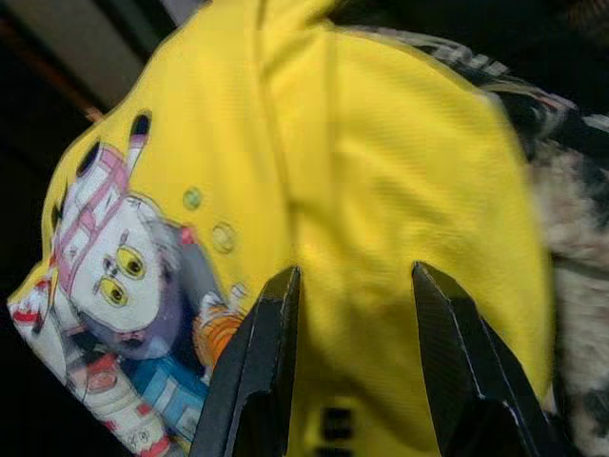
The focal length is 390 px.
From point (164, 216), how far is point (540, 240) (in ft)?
0.455

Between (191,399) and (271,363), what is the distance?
4.17 inches

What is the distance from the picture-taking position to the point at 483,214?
119 mm

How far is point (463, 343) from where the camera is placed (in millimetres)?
77

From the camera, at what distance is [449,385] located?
8.0 centimetres

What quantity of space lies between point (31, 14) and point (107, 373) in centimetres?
105.3

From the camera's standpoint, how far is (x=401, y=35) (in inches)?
5.87

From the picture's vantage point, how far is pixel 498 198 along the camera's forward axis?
0.121 m

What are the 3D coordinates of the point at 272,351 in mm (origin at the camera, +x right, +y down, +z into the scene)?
(-7, 25, 78)

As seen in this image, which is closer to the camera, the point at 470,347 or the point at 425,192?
the point at 470,347

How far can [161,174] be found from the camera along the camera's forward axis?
164 millimetres

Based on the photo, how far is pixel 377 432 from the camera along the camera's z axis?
131 millimetres

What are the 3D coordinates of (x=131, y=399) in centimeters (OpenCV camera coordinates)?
(-8.1, 8.0, 17.8)

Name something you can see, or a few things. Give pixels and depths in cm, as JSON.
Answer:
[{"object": "yellow shirt", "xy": [381, 171], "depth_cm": 12.8}]

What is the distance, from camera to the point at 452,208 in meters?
0.120

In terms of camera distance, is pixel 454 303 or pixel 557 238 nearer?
pixel 454 303

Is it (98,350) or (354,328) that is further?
(98,350)

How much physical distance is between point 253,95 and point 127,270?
9.2cm
